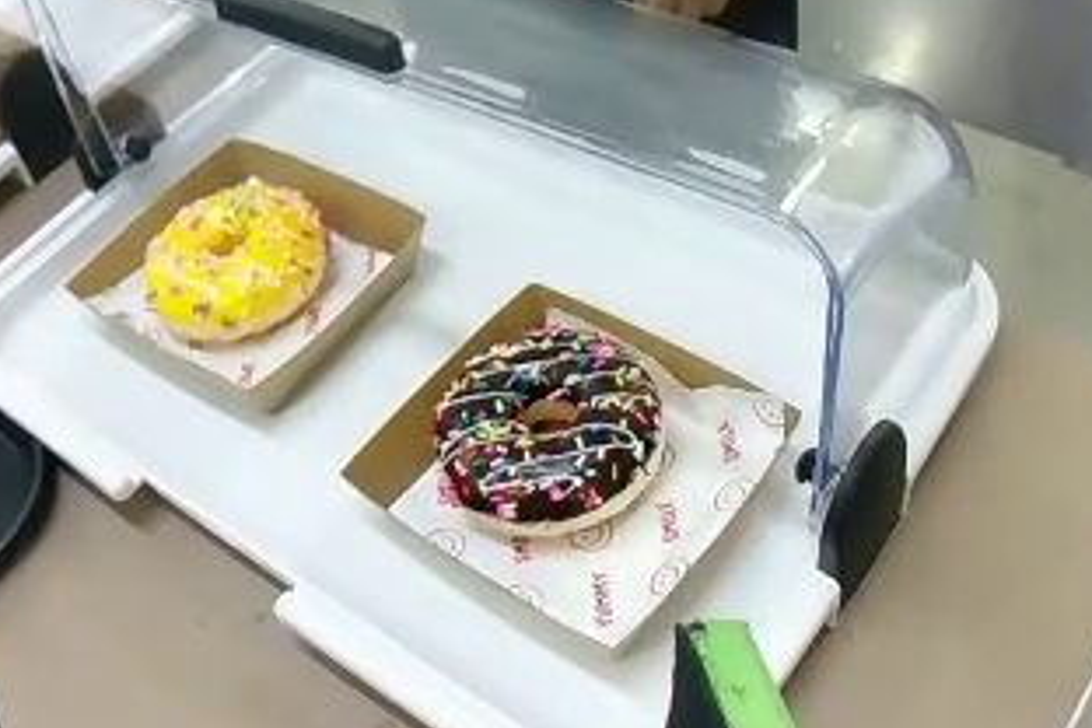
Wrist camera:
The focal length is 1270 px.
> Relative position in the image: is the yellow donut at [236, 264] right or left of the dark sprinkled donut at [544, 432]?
Left.
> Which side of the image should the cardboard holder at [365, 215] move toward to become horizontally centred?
Right.
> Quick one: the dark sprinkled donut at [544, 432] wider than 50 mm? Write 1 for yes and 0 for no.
1
